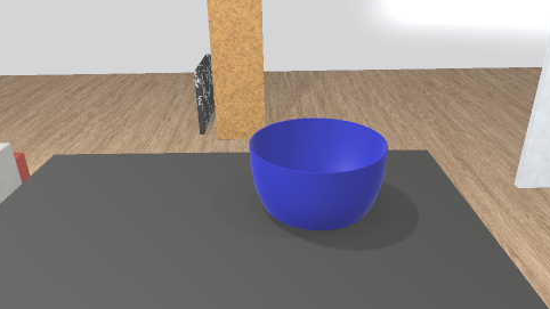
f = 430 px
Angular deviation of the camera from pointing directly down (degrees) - 65 degrees
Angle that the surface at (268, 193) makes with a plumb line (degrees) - 9 degrees
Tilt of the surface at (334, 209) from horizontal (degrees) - 79 degrees
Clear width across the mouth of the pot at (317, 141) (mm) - 208 mm
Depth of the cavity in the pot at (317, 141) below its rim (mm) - 101 mm
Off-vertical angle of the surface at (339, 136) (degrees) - 3 degrees
